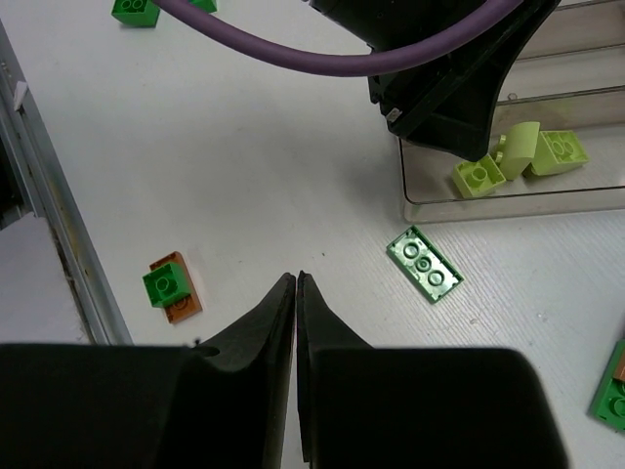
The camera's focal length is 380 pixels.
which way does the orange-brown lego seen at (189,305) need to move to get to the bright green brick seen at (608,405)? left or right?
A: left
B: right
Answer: B
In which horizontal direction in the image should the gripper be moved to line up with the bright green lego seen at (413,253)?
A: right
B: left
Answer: A
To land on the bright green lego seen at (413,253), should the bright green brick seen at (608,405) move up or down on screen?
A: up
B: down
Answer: A
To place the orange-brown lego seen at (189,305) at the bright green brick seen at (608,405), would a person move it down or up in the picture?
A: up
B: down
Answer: B
